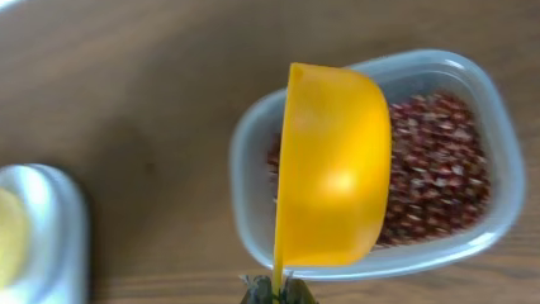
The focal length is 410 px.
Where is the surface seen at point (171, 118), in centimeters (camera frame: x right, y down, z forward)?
(-9.3, -3.2, 39.7)

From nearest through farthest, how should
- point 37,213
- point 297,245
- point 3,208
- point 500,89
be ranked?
1. point 297,245
2. point 500,89
3. point 3,208
4. point 37,213

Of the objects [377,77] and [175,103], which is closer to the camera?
[377,77]

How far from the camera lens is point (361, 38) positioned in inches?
13.07

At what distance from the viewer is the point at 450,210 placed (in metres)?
0.236

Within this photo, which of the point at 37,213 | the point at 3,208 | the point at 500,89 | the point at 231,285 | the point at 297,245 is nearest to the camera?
the point at 297,245

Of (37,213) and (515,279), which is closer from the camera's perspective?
(515,279)

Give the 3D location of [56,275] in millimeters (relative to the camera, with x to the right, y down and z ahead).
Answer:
(-190, 110, 373)

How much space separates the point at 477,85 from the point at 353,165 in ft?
0.499

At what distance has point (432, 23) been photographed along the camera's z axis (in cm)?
30.9

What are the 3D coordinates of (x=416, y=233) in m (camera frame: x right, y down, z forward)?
(0.087, 0.049, 0.242)

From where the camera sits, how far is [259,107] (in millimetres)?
268

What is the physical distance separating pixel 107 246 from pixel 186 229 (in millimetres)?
90

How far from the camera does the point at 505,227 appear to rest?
0.195 metres

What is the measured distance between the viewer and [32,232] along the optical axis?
0.377m

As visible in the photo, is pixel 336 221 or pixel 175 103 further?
pixel 175 103

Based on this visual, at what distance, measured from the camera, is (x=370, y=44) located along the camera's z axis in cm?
32.7

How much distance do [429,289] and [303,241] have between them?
0.681ft

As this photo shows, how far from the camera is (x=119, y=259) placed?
38.1 centimetres

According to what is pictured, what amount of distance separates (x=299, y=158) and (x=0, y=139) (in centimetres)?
52.5

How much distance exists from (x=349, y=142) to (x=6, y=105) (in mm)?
541

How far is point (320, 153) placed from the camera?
97 mm

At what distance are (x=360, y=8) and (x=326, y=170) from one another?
0.280 m
